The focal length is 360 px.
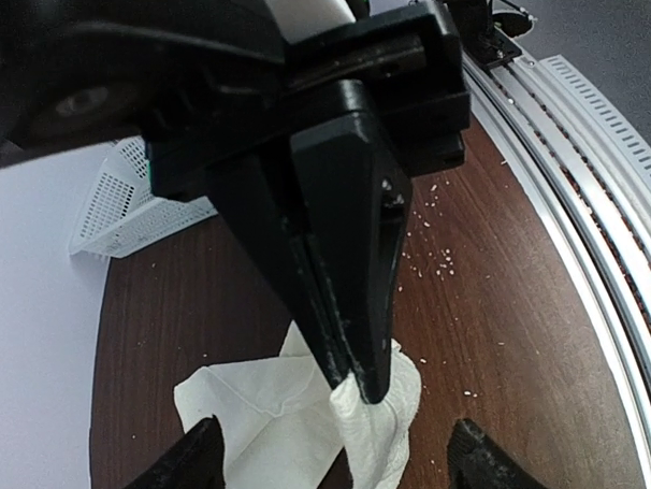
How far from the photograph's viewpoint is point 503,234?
1.066 ft

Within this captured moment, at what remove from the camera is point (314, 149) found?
8.1 centimetres

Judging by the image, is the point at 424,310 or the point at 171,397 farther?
the point at 171,397

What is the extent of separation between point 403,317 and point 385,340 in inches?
9.41

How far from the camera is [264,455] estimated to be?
0.322 metres

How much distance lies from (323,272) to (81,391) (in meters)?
0.614

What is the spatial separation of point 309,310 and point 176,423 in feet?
1.323

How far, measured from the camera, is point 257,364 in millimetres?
378

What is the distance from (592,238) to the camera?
28.0cm

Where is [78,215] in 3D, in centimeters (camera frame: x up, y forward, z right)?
(6.1, 60.6, -49.1)

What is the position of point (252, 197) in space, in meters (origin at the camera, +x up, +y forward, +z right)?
(0.012, 0.091, -0.019)

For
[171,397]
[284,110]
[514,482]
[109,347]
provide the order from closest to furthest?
[514,482]
[284,110]
[171,397]
[109,347]

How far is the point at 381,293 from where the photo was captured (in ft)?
0.347

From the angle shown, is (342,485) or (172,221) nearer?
(342,485)

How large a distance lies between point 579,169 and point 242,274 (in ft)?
1.378

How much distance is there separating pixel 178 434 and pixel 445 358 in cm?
33.0

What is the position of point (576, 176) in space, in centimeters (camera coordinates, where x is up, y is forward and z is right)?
(7.3, 31.3, 26.3)

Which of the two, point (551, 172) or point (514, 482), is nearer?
point (514, 482)

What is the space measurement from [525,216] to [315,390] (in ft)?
0.891

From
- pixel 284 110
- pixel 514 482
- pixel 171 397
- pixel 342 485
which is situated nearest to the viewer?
pixel 514 482

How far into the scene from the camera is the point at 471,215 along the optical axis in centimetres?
35.1

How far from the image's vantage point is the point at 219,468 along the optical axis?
0.291 feet

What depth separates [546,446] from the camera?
8.65 inches
